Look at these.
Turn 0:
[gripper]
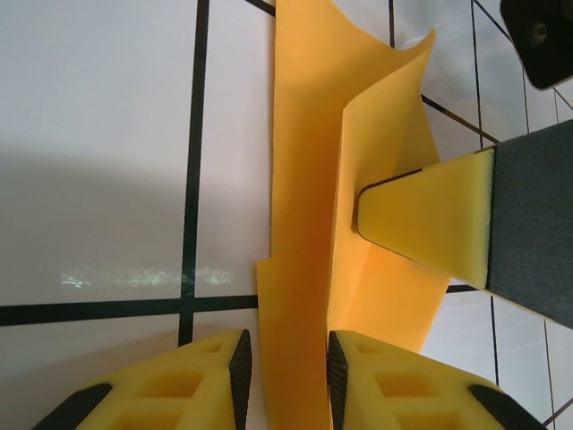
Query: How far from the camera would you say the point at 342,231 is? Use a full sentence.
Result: The depth of the point at 342,231 is 11.5 cm.
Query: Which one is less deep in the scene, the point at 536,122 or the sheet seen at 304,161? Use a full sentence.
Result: Checking the point at 536,122 against the sheet seen at 304,161, the one with less depth is the sheet seen at 304,161.
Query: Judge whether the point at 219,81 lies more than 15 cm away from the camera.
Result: no
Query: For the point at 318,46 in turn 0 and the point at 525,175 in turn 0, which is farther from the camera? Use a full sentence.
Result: Between the point at 318,46 in turn 0 and the point at 525,175 in turn 0, the one lying at greater depth is the point at 318,46 in turn 0.
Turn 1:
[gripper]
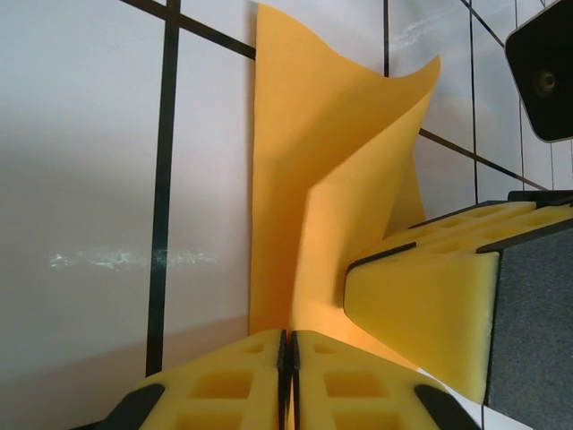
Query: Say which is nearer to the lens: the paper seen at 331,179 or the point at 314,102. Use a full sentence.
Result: Of the paper seen at 331,179 and the point at 314,102, the shallower in depth is the paper seen at 331,179.
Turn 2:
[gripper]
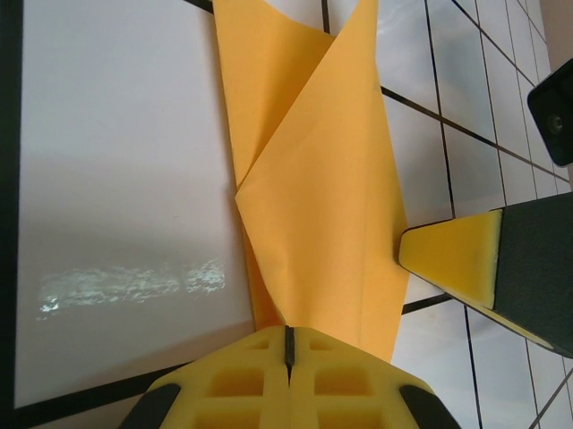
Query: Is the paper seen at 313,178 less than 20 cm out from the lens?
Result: yes
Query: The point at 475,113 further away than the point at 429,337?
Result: yes
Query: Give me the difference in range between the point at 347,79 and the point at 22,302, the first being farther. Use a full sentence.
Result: Measured from the camera, the point at 347,79 sits behind the point at 22,302 by 5.1 cm.
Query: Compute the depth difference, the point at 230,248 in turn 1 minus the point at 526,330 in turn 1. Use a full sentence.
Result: How much farther the point at 230,248 in turn 1 is than the point at 526,330 in turn 1 from the camera: 2.3 cm.
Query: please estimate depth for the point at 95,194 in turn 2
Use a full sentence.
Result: Looking through the camera, the point at 95,194 in turn 2 is about 7.6 cm away.
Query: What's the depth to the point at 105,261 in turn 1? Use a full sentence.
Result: The camera sees the point at 105,261 in turn 1 at a depth of 7.9 cm.
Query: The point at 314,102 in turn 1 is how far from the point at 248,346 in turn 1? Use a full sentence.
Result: The vector from the point at 248,346 in turn 1 to the point at 314,102 in turn 1 has a length of 8.3 cm.
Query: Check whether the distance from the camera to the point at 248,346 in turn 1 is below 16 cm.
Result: yes
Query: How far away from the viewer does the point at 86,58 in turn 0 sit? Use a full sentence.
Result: The depth of the point at 86,58 in turn 0 is 8.5 cm.
